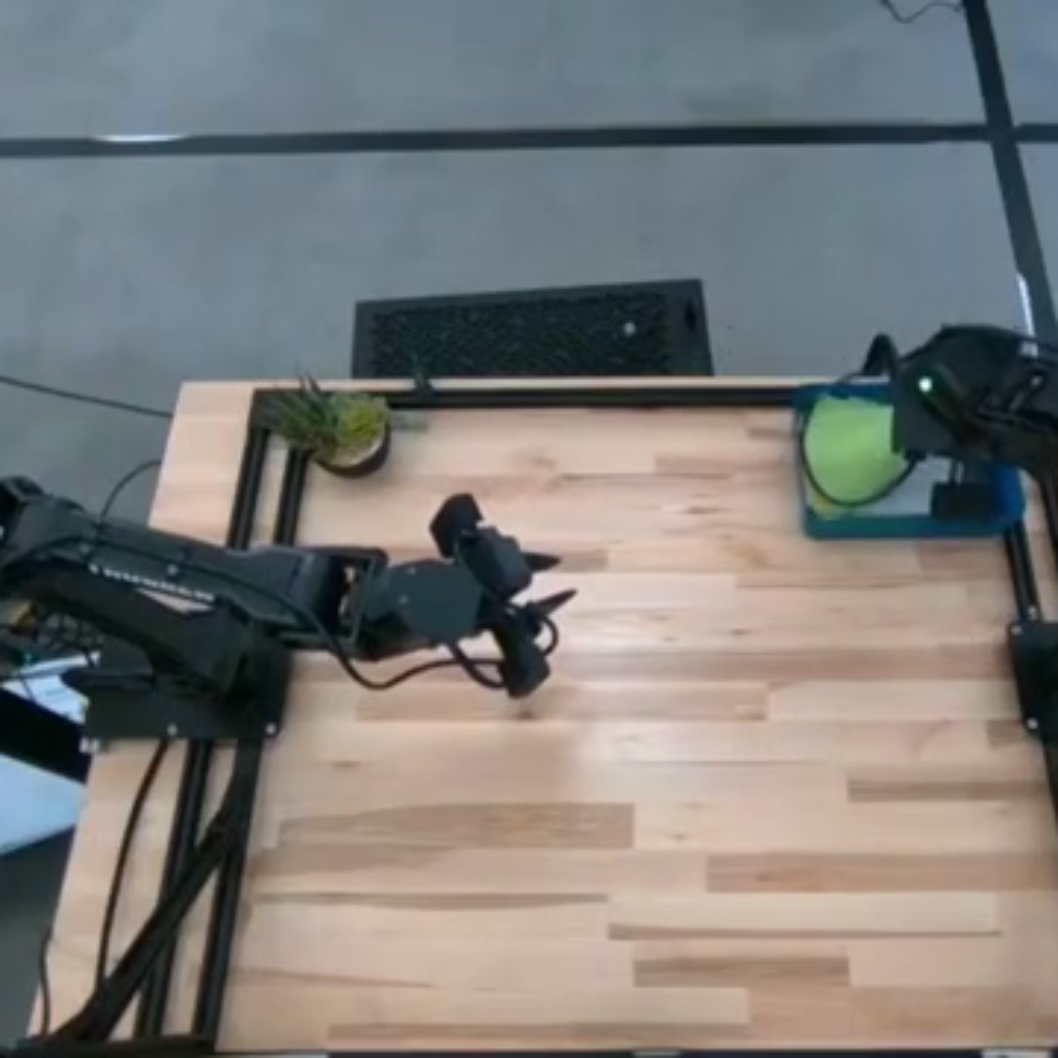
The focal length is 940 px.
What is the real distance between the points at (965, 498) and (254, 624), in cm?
64.5
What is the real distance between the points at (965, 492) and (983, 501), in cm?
1.9
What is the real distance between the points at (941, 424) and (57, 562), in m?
0.731
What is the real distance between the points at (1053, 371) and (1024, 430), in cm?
5.0
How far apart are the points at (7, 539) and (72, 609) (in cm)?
9.4
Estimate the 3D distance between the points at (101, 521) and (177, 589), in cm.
7.1
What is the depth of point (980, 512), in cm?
90.4
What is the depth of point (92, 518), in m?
0.678
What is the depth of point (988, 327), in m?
0.873
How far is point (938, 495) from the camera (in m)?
0.906
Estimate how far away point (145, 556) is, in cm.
68.4
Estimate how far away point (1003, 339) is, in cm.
87.2
